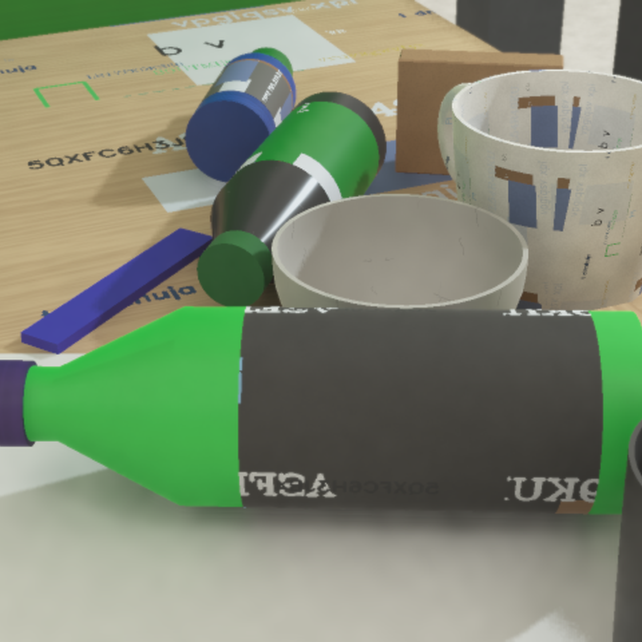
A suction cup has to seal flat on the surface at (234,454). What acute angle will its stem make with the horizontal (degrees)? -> 7
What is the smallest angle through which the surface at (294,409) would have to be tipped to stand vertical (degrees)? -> 31
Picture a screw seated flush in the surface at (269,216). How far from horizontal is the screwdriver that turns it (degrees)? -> 54
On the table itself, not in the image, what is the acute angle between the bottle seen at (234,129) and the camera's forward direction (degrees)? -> 9
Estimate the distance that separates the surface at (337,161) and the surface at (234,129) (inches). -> 3.7
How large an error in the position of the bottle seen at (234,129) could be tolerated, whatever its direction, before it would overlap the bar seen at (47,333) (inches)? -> 2.7
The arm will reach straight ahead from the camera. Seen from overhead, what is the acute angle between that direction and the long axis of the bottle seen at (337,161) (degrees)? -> 17
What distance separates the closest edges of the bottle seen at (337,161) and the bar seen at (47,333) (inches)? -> 0.6
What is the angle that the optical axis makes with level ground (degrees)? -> 30
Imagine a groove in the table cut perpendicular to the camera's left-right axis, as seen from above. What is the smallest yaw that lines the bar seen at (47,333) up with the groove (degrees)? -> 30
